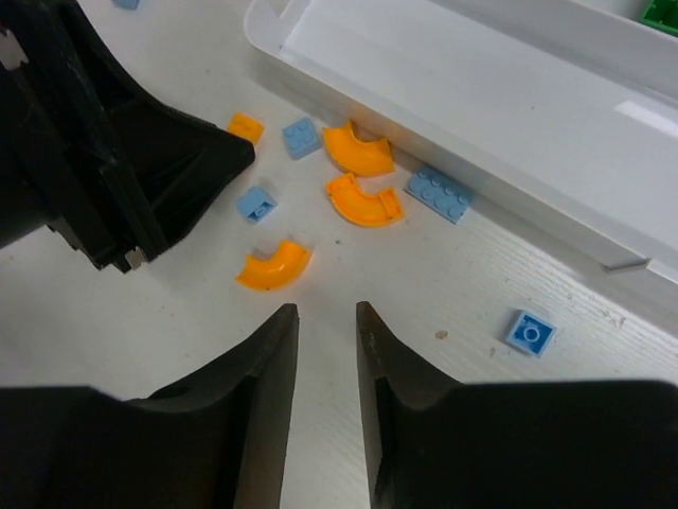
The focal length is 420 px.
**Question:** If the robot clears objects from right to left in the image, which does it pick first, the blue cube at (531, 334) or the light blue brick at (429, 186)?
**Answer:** The blue cube.

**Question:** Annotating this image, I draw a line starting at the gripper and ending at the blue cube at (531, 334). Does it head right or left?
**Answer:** Right.

